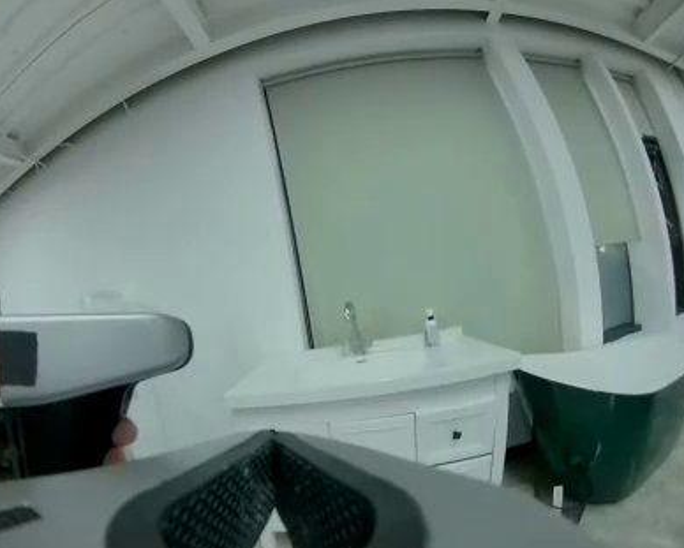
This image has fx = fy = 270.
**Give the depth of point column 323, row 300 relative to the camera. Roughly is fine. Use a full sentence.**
The z-distance from the camera to point column 323, row 300 is 5 ft.

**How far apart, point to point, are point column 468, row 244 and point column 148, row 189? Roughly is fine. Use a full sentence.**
The estimated distance from point column 148, row 189 to point column 468, row 244 is 6 ft.

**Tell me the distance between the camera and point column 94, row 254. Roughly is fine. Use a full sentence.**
From where the picture was taken, point column 94, row 254 is about 4 ft away.

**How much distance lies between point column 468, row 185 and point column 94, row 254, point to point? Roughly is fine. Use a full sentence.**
From point column 468, row 185 to point column 94, row 254 it is 8 ft.

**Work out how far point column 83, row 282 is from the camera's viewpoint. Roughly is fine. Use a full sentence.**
Point column 83, row 282 appears at a camera distance of 4 ft.

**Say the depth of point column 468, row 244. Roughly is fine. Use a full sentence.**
As far as I can tell, point column 468, row 244 is 5 ft from the camera.

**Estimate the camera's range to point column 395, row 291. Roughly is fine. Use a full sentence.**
As far as I can tell, point column 395, row 291 is 5 ft from the camera.

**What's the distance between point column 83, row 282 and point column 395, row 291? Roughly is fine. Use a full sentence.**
The 3D distance between point column 83, row 282 and point column 395, row 291 comes to 7 ft.

